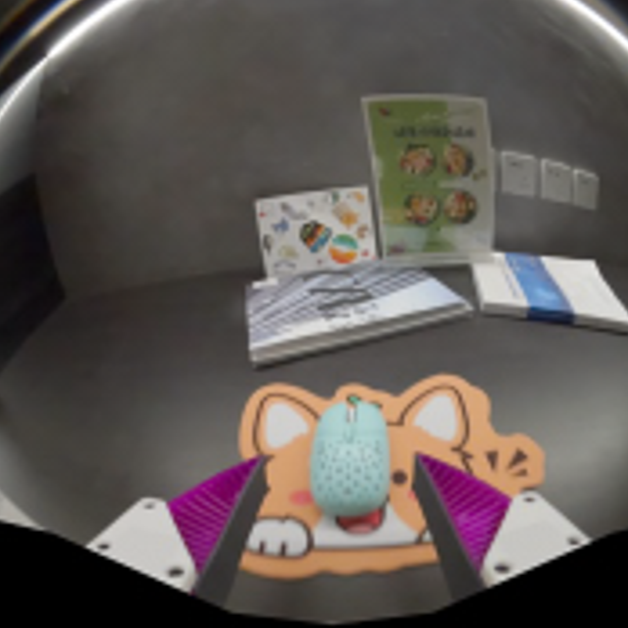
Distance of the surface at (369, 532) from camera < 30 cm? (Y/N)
Y
